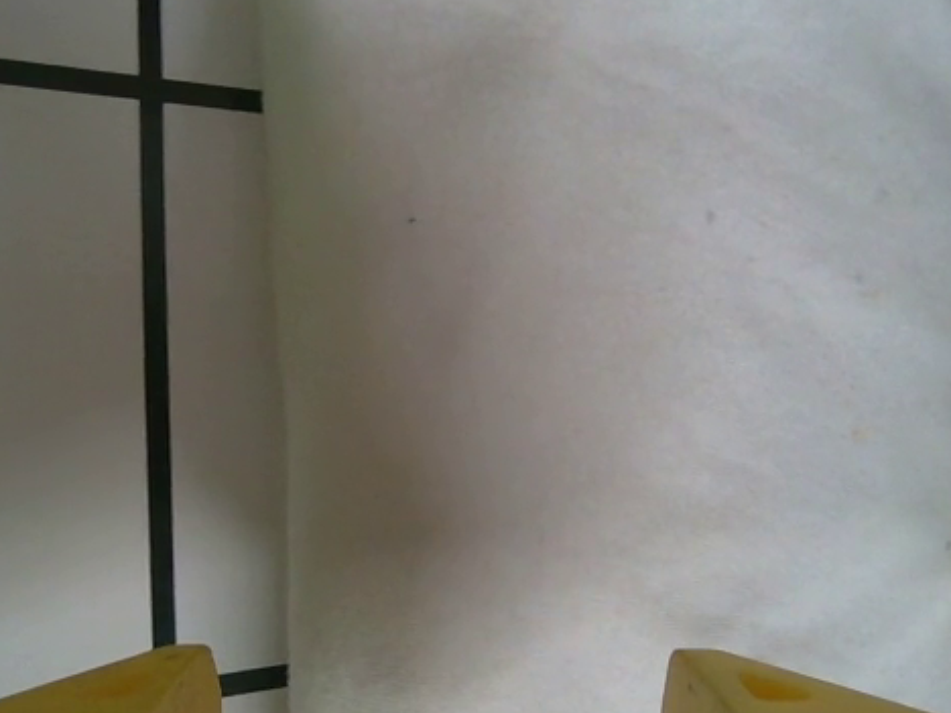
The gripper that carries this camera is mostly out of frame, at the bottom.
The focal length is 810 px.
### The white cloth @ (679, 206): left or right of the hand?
Should be right.

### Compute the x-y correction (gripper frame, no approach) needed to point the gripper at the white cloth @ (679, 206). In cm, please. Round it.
The gripper should go 5 centimeters right and 3 centimeters up.

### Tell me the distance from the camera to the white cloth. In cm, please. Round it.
Roughly 17 centimeters.

